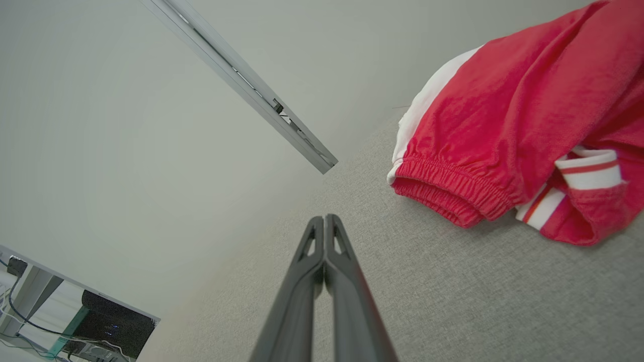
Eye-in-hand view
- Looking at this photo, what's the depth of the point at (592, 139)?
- Around 5.4 inches.
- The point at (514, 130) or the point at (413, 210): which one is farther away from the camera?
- The point at (413, 210).
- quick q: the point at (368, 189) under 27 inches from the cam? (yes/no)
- Yes.
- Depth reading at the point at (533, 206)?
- Around 6.0 inches.
